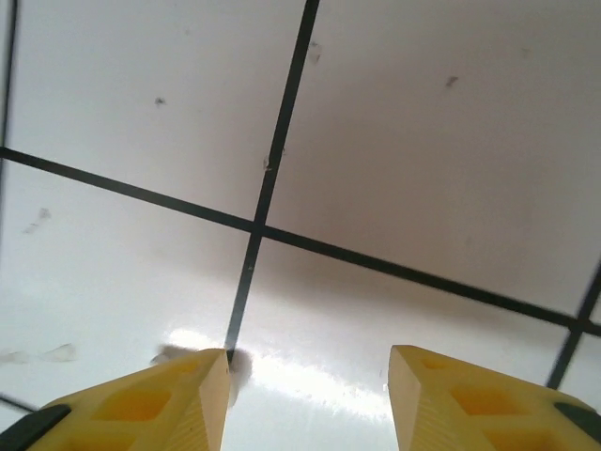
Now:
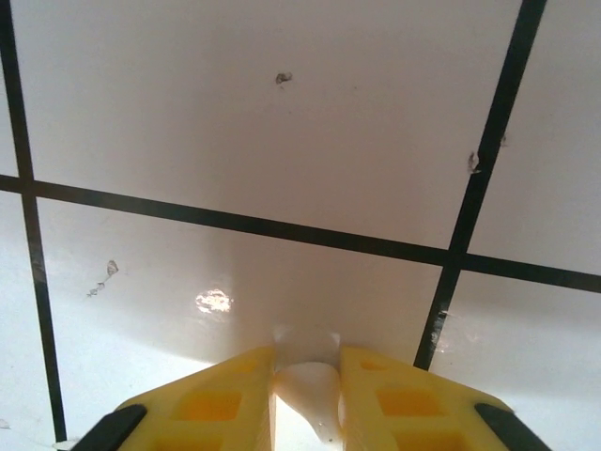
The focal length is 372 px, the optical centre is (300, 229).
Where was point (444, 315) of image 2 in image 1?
[252, 270]
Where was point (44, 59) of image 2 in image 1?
[29, 76]
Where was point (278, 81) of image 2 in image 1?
[156, 102]
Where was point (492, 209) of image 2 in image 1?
[279, 195]
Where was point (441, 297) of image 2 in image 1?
[250, 256]
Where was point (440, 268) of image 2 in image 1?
[249, 234]
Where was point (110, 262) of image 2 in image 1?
[45, 209]
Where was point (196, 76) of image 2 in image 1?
[112, 95]
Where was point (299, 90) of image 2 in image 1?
[168, 109]
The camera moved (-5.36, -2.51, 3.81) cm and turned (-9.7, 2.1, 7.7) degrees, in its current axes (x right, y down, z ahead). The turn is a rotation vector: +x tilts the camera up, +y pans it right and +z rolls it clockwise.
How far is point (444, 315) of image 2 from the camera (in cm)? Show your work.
Same point in image 1: (252, 270)
Lens distortion: small
With the camera's turn undone = (252, 270) rotated by (9.7, -2.1, -7.7) degrees = (240, 214)
Parallax in x = 240 - 444 = -204 px
Pixels from centre = 240 - 300 = -60 px
Depth = (focal length * move right - pixels from centre * move ahead) / parallax = (372 * (-5.36) - (-60) * 3.81) / (-204) = (-1993.92 - (-228.6)) / (-204) = -1765.32 / (-204) = 8.7 cm
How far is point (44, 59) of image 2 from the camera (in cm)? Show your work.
Same point in image 1: (29, 76)
Lens distortion: small
With the camera's turn undone = (29, 76) rotated by (9.7, -2.1, -7.7) degrees = (-41, 35)
Parallax in x = -41 - 44 = -85 px
Pixels from centre = -41 - 300 = -341 px
Depth = (focal length * move right - pixels from centre * move ahead) / parallax = (372 * (-5.36) - (-341) * 3.81) / (-85) = (-1993.92 - (-1299.21)) / (-85) = -694.71 / (-85) = 8.2 cm
